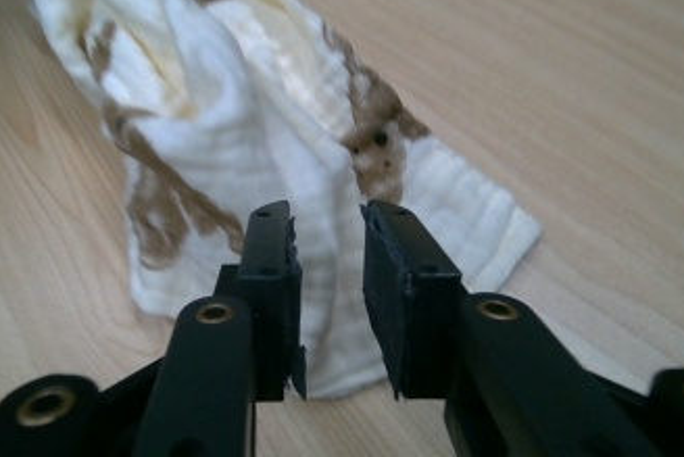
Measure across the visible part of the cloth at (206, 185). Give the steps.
Real span ≈ 11.7 cm
Edges: (130, 267), (342, 40)
Span in pixels = √((342 − 130)² + (267 − 40)²) = 311 px
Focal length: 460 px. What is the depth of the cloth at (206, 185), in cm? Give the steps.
Depth = focal length × real span / span in pixels = 460 × 11.7 / 311 = 17.3 cm
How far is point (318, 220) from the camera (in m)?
0.135
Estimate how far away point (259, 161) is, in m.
0.140
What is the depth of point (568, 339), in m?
0.139
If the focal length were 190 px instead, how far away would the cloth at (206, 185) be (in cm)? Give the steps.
Depth = focal length × real span / span in pixels = 190 × 11.7 / 311 = 7.1 cm
